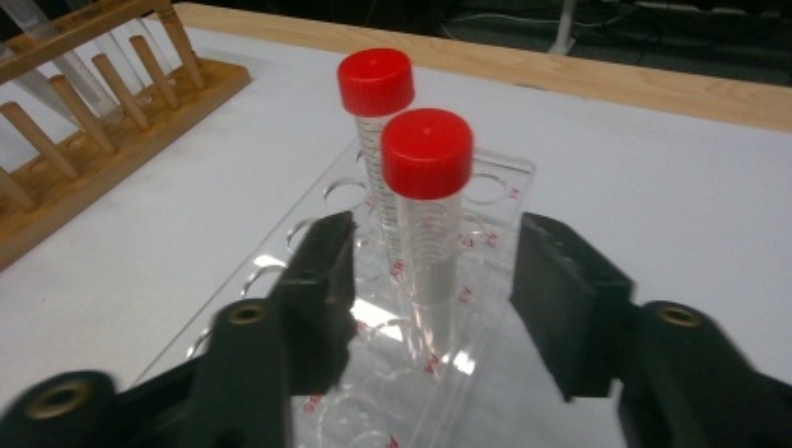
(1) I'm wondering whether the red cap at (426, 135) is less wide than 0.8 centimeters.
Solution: no
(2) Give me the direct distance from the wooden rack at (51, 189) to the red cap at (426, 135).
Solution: 30.2 centimeters
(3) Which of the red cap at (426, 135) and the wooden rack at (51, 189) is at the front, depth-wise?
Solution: the red cap
